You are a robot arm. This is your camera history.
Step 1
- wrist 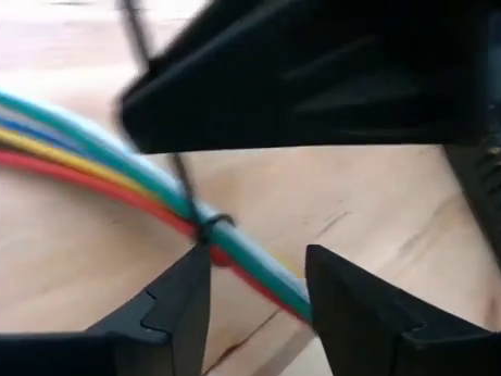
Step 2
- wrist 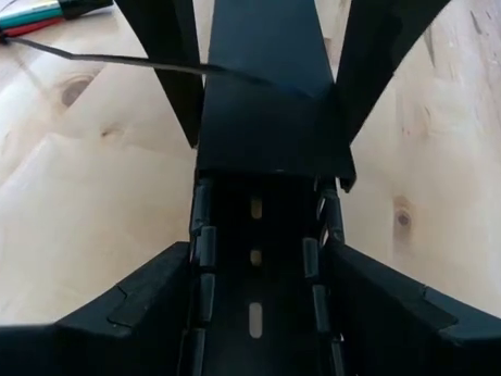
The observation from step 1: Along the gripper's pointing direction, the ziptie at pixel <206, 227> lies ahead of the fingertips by 38 mm.
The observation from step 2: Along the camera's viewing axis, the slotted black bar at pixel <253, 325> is 93 mm out.
